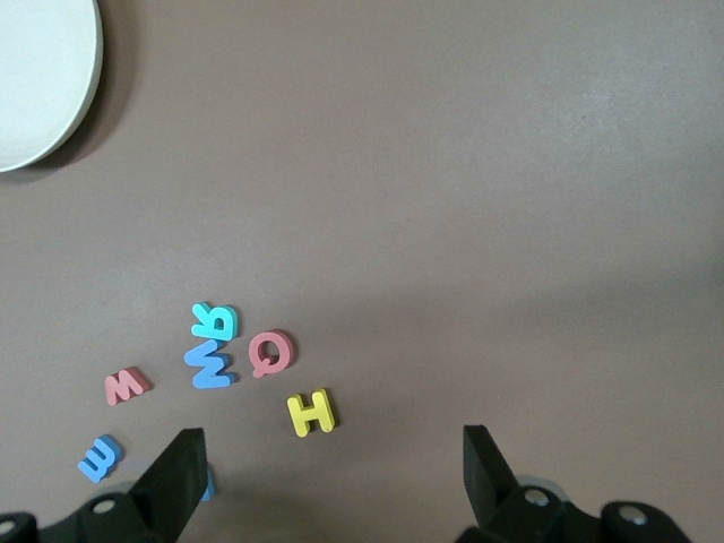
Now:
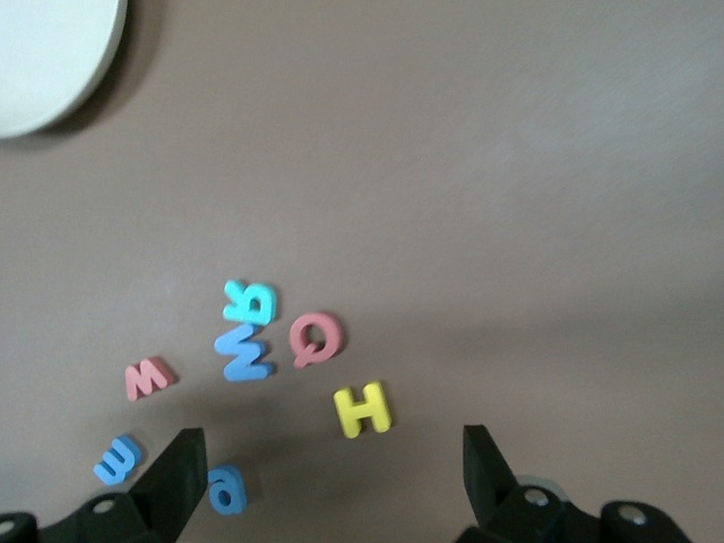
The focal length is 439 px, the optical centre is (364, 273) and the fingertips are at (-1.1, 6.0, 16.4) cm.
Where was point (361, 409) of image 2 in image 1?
[309, 413]
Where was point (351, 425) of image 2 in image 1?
[301, 426]
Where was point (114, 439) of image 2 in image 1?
[96, 439]
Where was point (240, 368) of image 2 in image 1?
[206, 377]
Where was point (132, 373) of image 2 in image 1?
[112, 382]
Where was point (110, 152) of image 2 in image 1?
[88, 186]
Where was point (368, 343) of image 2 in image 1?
[317, 356]
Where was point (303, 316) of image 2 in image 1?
[260, 334]
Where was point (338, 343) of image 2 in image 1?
[290, 357]
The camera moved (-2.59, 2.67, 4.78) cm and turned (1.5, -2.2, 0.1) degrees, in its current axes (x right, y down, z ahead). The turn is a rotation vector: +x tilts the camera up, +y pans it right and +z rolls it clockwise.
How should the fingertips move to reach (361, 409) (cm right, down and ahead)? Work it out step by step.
Same point in image 1: (309, 413)
Lens distortion: small
With the camera's turn undone = (309, 413) rotated by (-1.5, 2.2, -0.1) degrees = (326, 425)
Parallax in x = 326 - 361 = -35 px
Pixels from centre = 326 - 364 = -38 px
Depth = (focal length * move right - pixels from centre * move ahead) / parallax = (439 * (-2.59) - (-38) * 4.78) / (-35) = (-1137.01 - (-181.64)) / (-35) = -955.37 / (-35) = 27.3 cm
Right of the camera = (x - centre x) * depth / focal length = (361 - 364) * 27.3 / 439 = -0.2 cm
Down from the camera = (y - centre y) * depth / focal length = (409 - 273) * 27.3 / 439 = 8.5 cm
Offset = (right, down, depth) - fingertips = (-0.2, 8.5, 27.3) - (-1.1, 6.0, 16.4) = (0.9, 2.5, 10.9) cm
Would the fingertips close on that exact spot? no
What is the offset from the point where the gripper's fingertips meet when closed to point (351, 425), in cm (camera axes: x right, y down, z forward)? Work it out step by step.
Same point in image 1: (301, 426)
Lens distortion: small
With the camera's turn undone = (301, 426) rotated by (-1.5, 2.2, -0.1) degrees = (318, 438)
Parallax in x = 318 - 351 = -33 px
Pixels from centre = 318 - 364 = -46 px
Depth = (focal length * move right - pixels from centre * move ahead) / parallax = (439 * (-2.59) - (-46) * 4.78) / (-33) = (-1137.01 - (-219.88)) / (-33) = -917.13 / (-33) = 27.8 cm
Right of the camera = (x - centre x) * depth / focal length = (351 - 364) * 27.8 / 439 = -0.8 cm
Down from the camera = (y - centre y) * depth / focal length = (425 - 273) * 27.8 / 439 = 9.6 cm
Offset = (right, down, depth) - fingertips = (-0.8, 9.6, 27.8) - (-1.1, 6.0, 16.4) = (0.3, 3.6, 11.4) cm
Would the fingertips close on that exact spot? no
